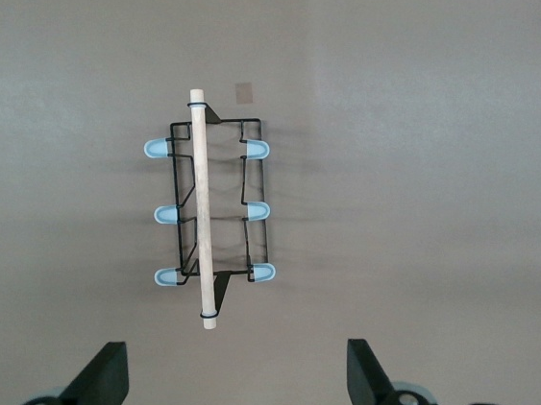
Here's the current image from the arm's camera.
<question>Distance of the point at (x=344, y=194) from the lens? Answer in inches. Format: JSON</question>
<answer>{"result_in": 22.0}</answer>
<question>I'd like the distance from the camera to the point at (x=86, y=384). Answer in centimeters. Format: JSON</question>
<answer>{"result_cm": 11.5}</answer>
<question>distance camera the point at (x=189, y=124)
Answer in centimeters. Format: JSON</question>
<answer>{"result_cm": 53.9}</answer>
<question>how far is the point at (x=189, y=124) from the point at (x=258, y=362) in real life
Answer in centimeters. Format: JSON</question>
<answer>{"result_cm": 38.2}</answer>
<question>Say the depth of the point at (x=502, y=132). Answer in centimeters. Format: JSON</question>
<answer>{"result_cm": 55.4}</answer>
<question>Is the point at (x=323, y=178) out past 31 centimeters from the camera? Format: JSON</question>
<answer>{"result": true}</answer>
